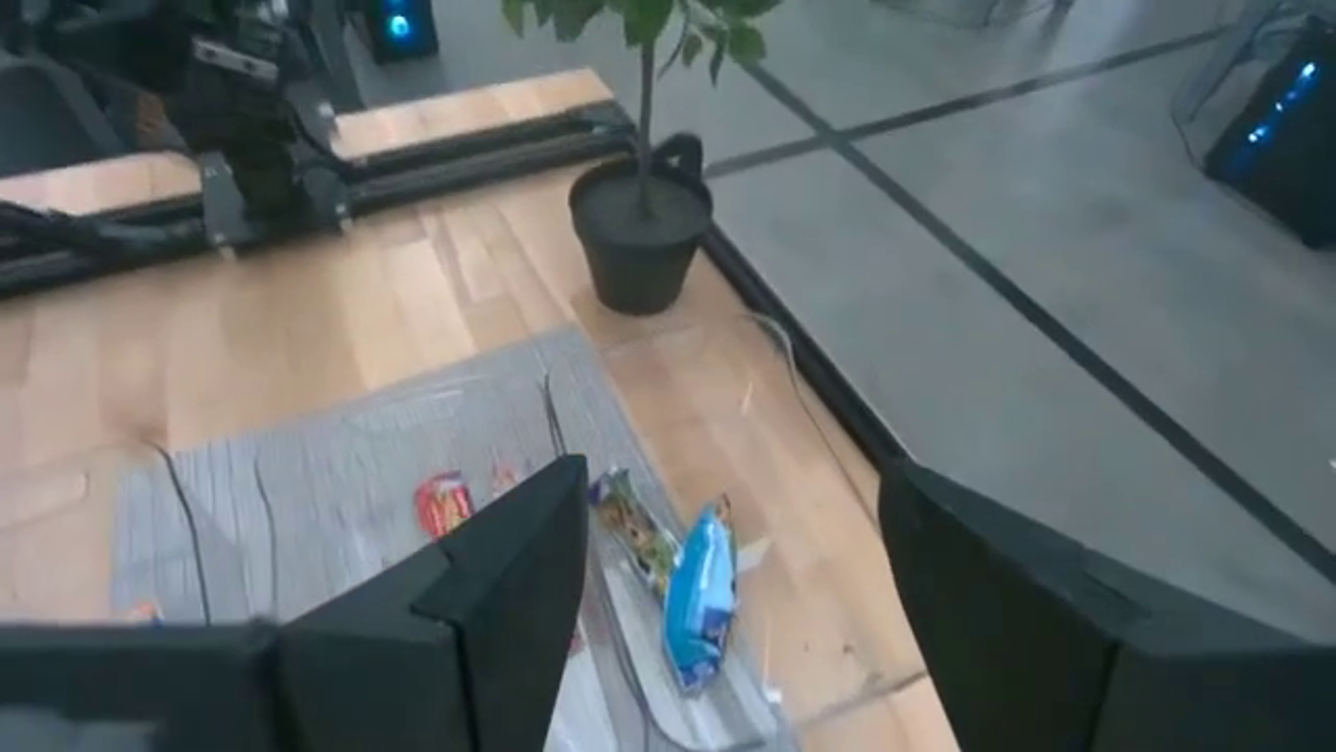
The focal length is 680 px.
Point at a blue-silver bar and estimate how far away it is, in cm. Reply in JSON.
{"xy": [700, 596], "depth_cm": 42.2}
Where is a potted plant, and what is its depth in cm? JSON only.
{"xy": [641, 230], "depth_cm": 56.3}
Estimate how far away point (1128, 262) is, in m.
2.02
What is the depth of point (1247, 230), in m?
2.14
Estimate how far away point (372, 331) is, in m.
0.59
